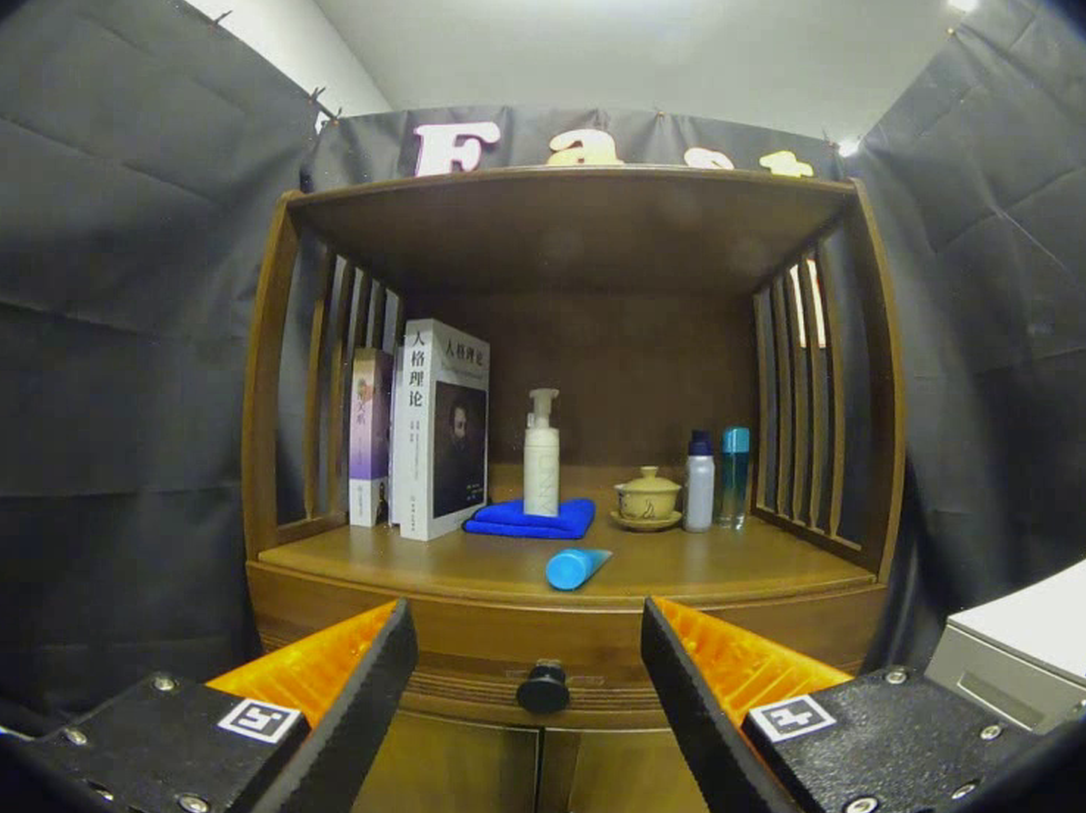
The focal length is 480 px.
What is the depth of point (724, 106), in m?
1.40
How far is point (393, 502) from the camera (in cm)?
50.9
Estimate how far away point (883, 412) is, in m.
0.30
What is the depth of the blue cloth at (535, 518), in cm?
52.8
